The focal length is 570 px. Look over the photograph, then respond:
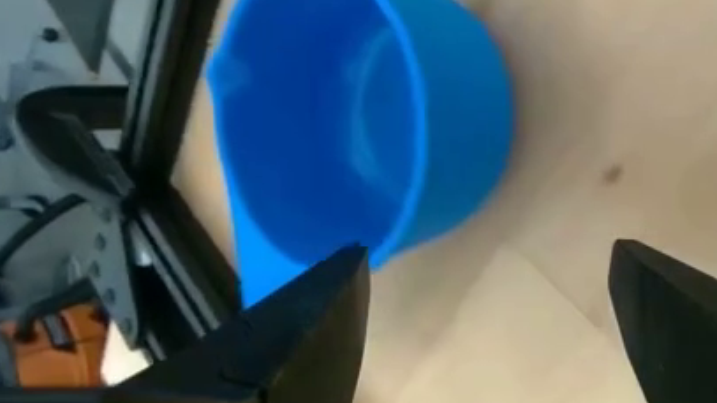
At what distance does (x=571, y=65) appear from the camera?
137 millimetres

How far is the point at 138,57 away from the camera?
0.881 ft

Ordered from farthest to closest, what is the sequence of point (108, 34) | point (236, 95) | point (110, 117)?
point (108, 34) > point (110, 117) > point (236, 95)

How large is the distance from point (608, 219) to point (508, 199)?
0.097 feet

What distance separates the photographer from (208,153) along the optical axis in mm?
270

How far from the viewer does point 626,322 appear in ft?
0.310

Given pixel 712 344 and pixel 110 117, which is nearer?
pixel 712 344

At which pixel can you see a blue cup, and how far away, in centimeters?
(360, 117), 18.1 centimeters

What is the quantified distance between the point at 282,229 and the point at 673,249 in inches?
4.11

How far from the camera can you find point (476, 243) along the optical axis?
167 millimetres

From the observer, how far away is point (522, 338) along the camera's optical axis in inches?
6.30

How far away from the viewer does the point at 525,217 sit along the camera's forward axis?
0.153m

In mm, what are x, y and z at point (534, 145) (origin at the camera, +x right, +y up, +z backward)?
(47, 15, -148)

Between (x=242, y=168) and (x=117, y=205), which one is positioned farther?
(x=117, y=205)

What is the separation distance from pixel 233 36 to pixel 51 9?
293.8 cm

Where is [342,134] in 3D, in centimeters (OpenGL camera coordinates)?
(-0.4, 2.1, -18.3)

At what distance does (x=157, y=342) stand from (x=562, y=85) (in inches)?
9.30

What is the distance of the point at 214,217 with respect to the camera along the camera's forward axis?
0.906ft
